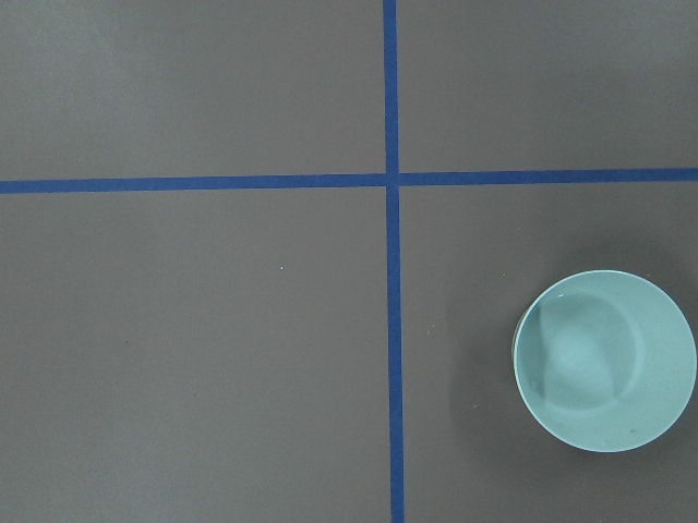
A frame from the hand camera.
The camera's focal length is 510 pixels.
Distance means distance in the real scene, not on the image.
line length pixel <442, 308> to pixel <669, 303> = 154 mm
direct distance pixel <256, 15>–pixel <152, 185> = 156 mm
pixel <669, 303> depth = 347 mm
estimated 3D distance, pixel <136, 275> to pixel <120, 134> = 111 mm
